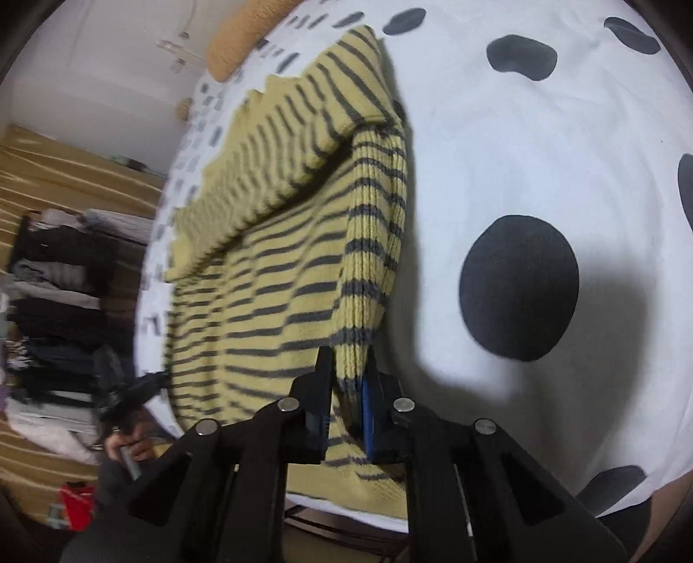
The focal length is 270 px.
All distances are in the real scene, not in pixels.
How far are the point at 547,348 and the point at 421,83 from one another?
216 mm

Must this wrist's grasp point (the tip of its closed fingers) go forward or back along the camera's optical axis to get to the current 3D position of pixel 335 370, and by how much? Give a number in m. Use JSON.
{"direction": "back", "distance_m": 0.022}

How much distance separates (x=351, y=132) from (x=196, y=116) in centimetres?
140.9

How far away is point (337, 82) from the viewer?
0.17m

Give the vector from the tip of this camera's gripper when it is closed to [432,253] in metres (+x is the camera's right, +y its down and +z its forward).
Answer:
(0.048, -0.054, 0.013)

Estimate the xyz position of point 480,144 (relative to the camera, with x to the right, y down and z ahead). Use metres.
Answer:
(0.083, -0.085, 0.130)

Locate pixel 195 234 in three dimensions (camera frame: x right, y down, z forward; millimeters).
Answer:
(-222, -75, 349)

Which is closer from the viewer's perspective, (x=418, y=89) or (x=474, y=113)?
(x=474, y=113)

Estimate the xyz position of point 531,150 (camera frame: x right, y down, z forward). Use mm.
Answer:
(103, -74, 106)

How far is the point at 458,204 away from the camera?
0.447 feet

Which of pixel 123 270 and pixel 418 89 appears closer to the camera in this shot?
pixel 418 89

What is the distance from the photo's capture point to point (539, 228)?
0.10m

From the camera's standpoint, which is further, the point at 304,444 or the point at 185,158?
the point at 185,158

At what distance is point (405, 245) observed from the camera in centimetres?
15.5

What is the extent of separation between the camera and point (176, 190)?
2.370 ft

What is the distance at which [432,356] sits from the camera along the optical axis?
0.431ft

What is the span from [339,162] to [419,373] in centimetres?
14.9

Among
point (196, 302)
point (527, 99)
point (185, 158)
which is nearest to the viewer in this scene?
point (527, 99)

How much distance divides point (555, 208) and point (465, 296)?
6.7cm

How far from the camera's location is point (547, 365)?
0.09m

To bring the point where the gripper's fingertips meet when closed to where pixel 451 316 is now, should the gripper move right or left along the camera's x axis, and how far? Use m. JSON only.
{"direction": "right", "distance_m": 0.054}

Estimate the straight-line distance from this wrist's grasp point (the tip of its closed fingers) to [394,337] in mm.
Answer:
33

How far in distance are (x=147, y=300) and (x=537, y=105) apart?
0.93 metres

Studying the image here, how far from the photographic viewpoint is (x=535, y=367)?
9.5 cm

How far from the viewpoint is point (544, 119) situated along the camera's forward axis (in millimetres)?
101

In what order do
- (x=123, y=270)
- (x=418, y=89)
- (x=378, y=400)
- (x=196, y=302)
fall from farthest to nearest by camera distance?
(x=123, y=270), (x=196, y=302), (x=418, y=89), (x=378, y=400)

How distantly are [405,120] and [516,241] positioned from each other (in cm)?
13.0
